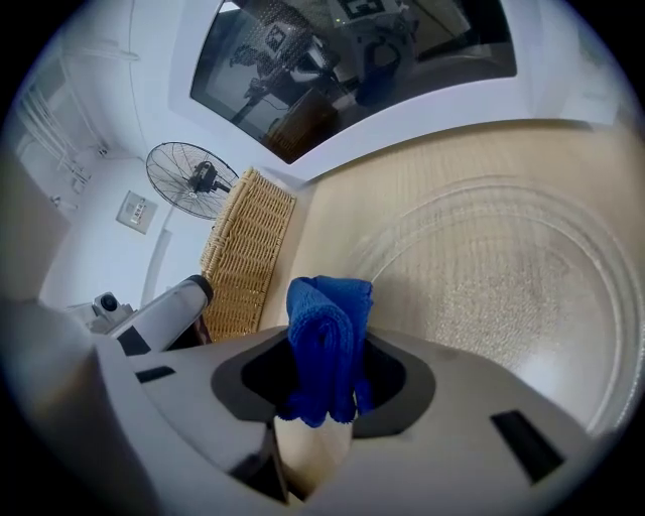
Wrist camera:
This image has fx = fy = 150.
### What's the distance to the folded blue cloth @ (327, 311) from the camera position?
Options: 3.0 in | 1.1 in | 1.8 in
3.0 in

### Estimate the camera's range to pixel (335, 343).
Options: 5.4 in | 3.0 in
3.0 in

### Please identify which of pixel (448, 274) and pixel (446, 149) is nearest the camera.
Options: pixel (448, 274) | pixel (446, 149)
pixel (448, 274)

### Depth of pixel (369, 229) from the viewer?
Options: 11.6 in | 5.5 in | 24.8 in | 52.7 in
5.5 in

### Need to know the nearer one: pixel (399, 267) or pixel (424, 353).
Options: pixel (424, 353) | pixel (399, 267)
pixel (424, 353)

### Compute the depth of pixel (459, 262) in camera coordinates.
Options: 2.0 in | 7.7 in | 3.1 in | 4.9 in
3.1 in

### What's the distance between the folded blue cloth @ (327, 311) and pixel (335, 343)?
0.8 in

